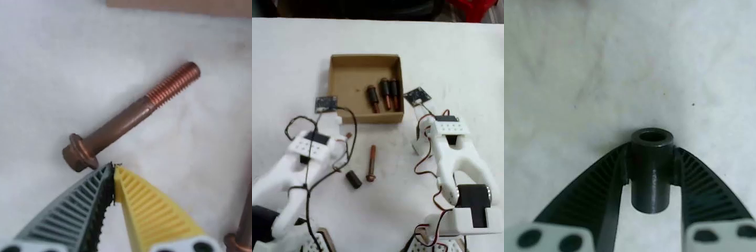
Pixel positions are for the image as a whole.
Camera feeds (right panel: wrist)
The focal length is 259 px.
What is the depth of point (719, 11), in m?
0.10
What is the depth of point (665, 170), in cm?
11.1
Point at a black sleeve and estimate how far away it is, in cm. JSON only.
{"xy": [652, 177], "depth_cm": 11.0}
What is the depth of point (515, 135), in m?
0.12
